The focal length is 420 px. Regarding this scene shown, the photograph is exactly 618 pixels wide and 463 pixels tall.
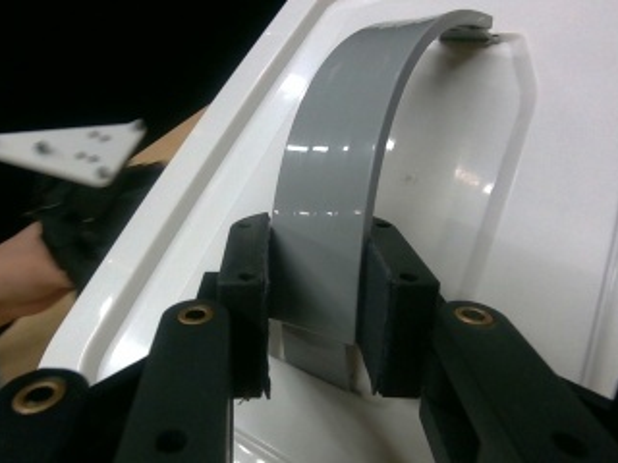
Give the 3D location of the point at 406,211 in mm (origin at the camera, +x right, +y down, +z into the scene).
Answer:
(35, -7, 157)

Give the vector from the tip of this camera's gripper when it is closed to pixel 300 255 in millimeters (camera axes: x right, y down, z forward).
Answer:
(0, -1, -17)

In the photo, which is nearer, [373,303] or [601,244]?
[373,303]

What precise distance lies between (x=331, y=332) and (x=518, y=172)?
94 mm

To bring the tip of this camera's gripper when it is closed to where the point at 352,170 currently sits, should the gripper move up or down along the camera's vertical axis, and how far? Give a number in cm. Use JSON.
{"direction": "up", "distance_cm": 2.0}

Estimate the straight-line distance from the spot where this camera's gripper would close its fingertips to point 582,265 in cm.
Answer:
7.5

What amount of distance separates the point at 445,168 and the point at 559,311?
6.6 cm

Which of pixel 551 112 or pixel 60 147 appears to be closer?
pixel 551 112

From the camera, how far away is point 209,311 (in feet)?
0.23

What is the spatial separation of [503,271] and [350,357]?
0.06 meters

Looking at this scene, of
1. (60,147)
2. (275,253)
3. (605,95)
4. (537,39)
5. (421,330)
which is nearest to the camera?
(421,330)

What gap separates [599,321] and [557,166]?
0.06m

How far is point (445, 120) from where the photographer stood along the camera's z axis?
0.558 feet

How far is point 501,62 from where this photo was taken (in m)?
0.17

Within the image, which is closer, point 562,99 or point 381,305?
point 381,305

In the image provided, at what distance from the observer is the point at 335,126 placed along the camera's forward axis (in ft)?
0.32

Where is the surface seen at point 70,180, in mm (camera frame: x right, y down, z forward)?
(-139, -30, 232)

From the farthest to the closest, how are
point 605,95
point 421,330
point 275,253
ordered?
point 605,95
point 275,253
point 421,330

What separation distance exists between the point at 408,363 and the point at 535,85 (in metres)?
0.14

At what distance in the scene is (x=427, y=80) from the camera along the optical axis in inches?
7.04

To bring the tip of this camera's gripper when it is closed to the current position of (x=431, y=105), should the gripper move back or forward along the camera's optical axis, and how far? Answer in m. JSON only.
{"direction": "forward", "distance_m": 0.062}

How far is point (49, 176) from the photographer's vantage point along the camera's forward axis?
237 mm

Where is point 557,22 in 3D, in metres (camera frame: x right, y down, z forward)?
(0.102, -0.087, 0.184)

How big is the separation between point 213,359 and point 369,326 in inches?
1.40

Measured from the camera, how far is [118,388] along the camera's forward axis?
6.2 cm

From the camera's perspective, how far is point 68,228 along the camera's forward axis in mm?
251

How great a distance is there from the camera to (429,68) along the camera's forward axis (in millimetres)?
180
